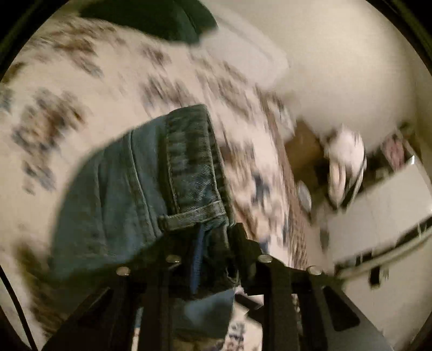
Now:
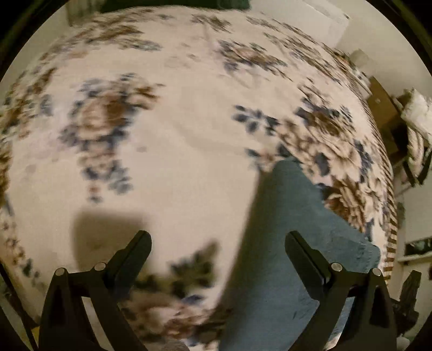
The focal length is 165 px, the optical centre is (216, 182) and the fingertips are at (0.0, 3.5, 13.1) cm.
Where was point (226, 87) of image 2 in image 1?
[137, 124]
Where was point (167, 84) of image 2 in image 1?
[94, 112]
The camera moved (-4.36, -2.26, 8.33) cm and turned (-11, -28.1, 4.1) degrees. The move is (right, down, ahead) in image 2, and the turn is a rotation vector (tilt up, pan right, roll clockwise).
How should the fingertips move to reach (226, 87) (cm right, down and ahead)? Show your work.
Match in image 1: (137, 124)
Lens distortion: too large to triangulate
Depth: about 27.8 cm
Right of the camera: about 1.9 cm
Down from the camera: about -18.0 cm
From the fingertips = (right, down, depth) - fingertips = (1.9, -18.0, 27.8) - (0.0, 3.5, 13.1) = (1.9, -21.5, 14.7) cm
If I closed now, would that point be between the fingertips? no
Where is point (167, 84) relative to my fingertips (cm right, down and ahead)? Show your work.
Match in image 1: (94, 112)
Lens distortion: too large to triangulate
Depth: about 25.6 cm
Right of the camera: about -9.0 cm
Down from the camera: about -18.0 cm
From the fingertips = (right, down, depth) - fingertips = (-9.0, -18.0, 25.6) - (0.0, 3.5, 13.1) = (-9.0, -21.5, 12.5) cm
If I closed now, would that point be between the fingertips? no
